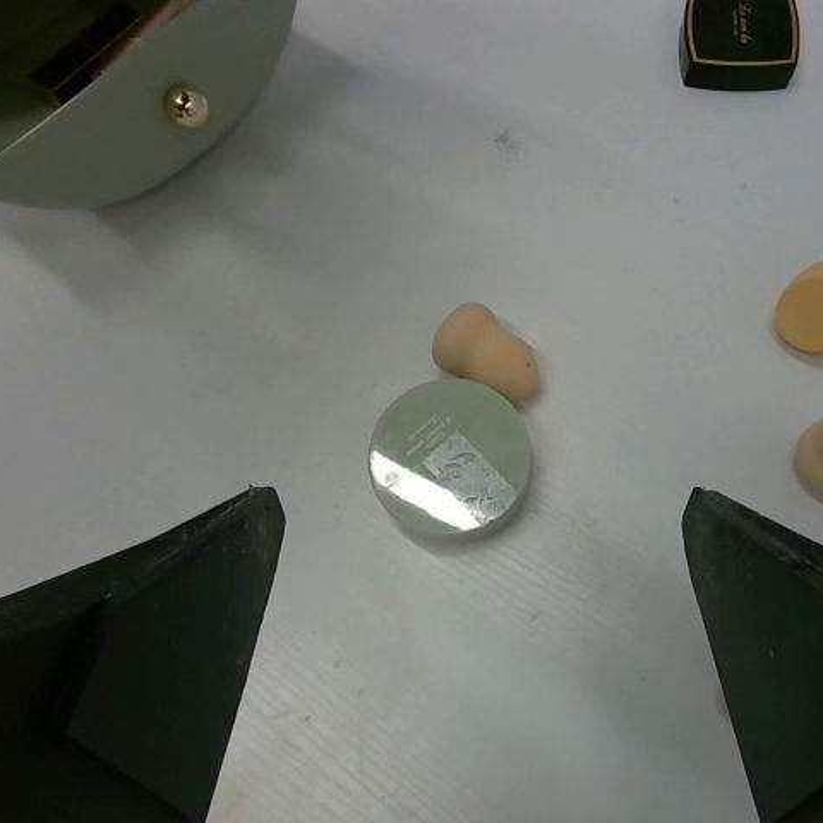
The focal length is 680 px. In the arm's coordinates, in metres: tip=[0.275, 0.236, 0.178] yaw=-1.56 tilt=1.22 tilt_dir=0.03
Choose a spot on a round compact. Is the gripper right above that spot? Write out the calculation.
Round compact: at (451, 455)
Going straight down, the gripper lands at: (510, 588)
Gap right in the image ≈ -0.024 m
Gap up in the image ≈ 0.057 m
Image right, in the arm's axes = (cos(yaw), sin(yaw)) = (cos(-1.56), sin(-1.56)) = (0.011, -1.000)
Image up, in the arm's axes = (-sin(yaw), cos(yaw)) = (1.000, 0.011)
Move = gap right · image right + gap up · image up = -0.024 · (0.011, -1.000) + 0.057 · (1.000, 0.011) = (0.057, 0.025) m
New position = tip + move = (0.275, 0.236) + (0.057, 0.025) = (0.332, 0.261) m
Distance to move = √(0.057² + 0.025²) = 0.062 m
Lined up (within 0.02 m)? 0.062 ≥ 0.02, so no
